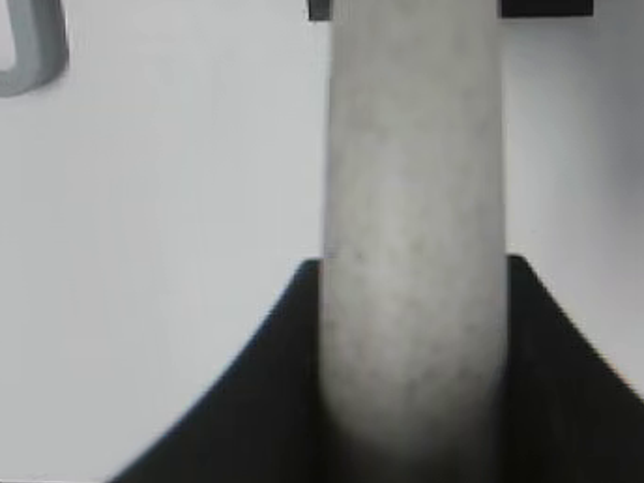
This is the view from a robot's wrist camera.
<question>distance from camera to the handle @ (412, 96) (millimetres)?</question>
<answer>83 millimetres.</answer>
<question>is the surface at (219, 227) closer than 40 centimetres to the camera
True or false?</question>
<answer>True.</answer>
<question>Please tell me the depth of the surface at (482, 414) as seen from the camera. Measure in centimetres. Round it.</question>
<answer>9 centimetres.</answer>
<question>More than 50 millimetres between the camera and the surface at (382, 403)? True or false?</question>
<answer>True.</answer>
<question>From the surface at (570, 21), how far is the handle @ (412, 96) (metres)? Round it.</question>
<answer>0.18 metres.</answer>
